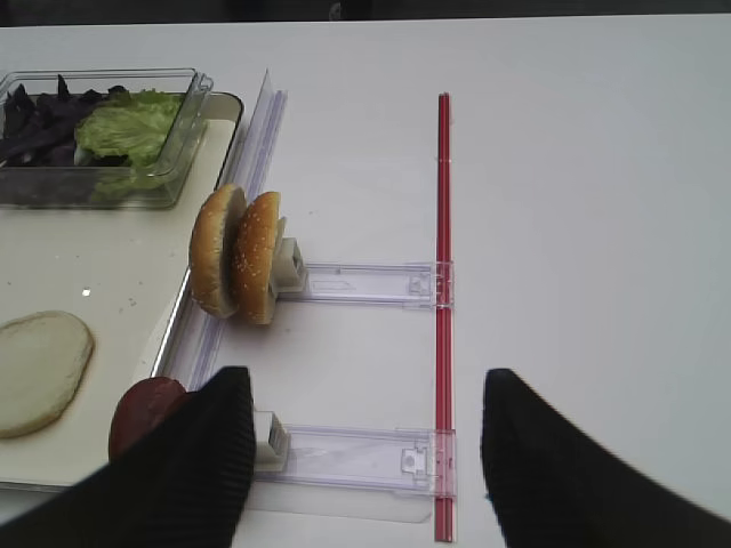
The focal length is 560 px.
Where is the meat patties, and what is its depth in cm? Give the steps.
Pixel: (143, 414)
Opposite edges: (109, 435), (175, 380)
Span in pixels = sqrt((175 - 109)**2 + (435 - 380)**2) = 86 px
True span ~ 4.6 cm
Distance from the camera = focal length * true span / span in pixels = 560 * 4.6 / 86 = 30.0 cm
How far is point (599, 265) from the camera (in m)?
0.412
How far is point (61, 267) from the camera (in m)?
0.443
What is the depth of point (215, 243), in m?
0.334
